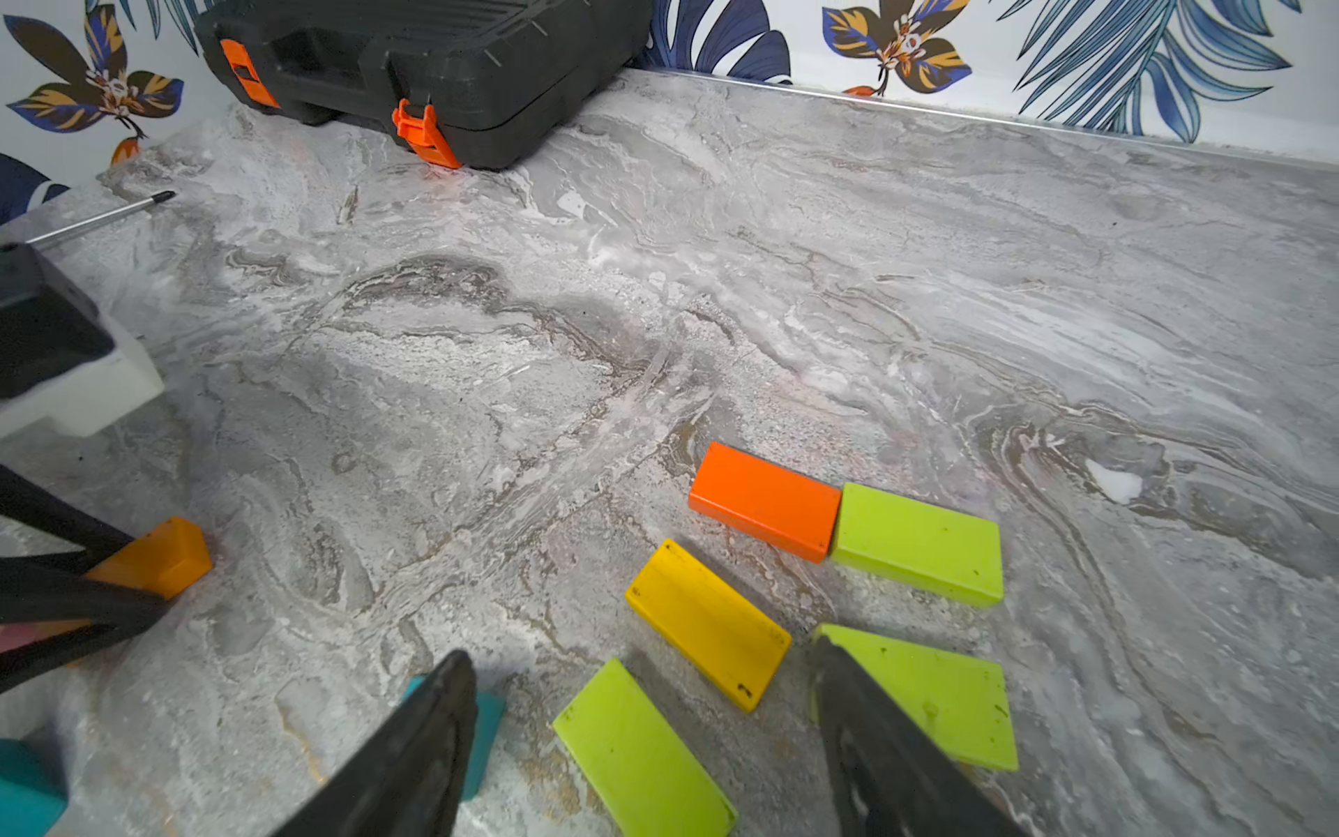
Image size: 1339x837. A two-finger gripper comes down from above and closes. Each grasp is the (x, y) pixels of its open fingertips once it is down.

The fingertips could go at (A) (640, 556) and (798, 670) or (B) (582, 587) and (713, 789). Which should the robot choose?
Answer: A

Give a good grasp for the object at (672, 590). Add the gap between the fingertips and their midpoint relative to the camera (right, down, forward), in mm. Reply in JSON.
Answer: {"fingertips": [[665, 684], [739, 570]], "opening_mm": 52, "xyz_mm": [22, 81, 190]}

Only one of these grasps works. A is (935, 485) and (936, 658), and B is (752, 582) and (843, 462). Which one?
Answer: B

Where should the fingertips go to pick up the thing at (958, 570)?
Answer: [[821, 595], [837, 472]]

